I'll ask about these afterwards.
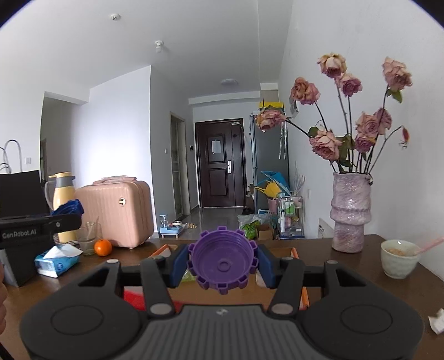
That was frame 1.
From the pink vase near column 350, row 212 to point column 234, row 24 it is 2.41 m.
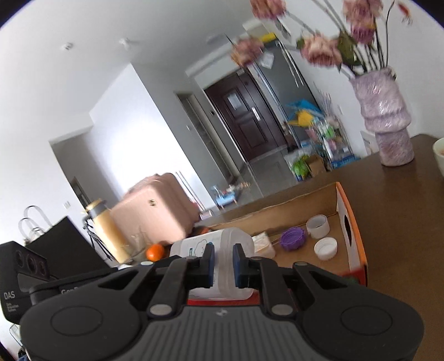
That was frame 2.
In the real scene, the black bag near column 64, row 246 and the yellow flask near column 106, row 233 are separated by 0.27 m, point to point.
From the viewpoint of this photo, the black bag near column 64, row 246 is 0.53 m away.
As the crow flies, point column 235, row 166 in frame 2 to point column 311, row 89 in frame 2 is 2.41 m.
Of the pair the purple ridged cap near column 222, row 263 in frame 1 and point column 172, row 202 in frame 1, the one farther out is point column 172, row 202 in frame 1.
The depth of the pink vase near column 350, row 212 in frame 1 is 0.51 m.
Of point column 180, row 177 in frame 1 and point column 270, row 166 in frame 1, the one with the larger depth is point column 180, row 177 in frame 1.
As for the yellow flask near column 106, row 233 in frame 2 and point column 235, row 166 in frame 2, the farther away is point column 235, row 166 in frame 2.
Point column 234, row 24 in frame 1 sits 1.73 m from the camera.
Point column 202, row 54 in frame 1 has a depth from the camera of 2.44 m.
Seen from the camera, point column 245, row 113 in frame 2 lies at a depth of 4.48 m.
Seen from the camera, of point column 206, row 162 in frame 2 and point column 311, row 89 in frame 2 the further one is point column 206, row 162 in frame 2.
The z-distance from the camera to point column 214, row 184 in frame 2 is 3.42 m.
